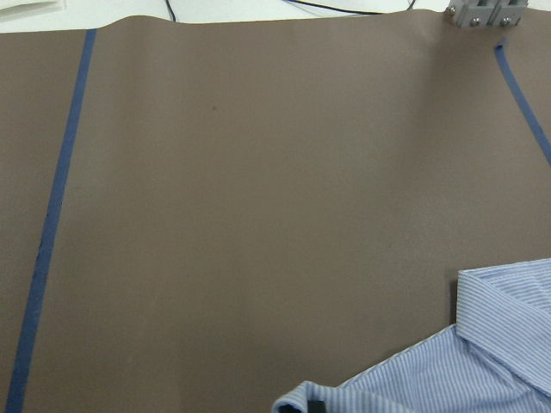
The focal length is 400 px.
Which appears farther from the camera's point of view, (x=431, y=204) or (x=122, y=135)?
(x=122, y=135)

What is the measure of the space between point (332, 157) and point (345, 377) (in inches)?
6.58

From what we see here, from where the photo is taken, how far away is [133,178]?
1.024 ft

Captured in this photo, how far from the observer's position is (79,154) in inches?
12.72

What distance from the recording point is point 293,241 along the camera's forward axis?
28.8 cm

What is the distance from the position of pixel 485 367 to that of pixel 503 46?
1.038 feet

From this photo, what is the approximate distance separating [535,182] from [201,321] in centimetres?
27.8

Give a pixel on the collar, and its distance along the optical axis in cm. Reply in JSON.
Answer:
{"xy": [508, 302], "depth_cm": 26.4}

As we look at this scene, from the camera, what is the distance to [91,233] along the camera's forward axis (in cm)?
28.8

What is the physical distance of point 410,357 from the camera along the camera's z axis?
9.63 inches

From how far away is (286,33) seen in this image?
402mm

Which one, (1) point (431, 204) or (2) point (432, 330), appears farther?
(1) point (431, 204)

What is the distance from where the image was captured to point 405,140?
13.26 inches

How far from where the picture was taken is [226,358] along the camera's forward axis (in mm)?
247

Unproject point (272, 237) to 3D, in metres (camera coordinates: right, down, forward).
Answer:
(-0.003, 0.021, 0.289)

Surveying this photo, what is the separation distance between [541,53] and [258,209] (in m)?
0.33

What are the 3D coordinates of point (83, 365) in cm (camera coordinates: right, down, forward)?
(-11.7, 9.6, 24.4)

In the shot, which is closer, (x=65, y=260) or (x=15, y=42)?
(x=65, y=260)
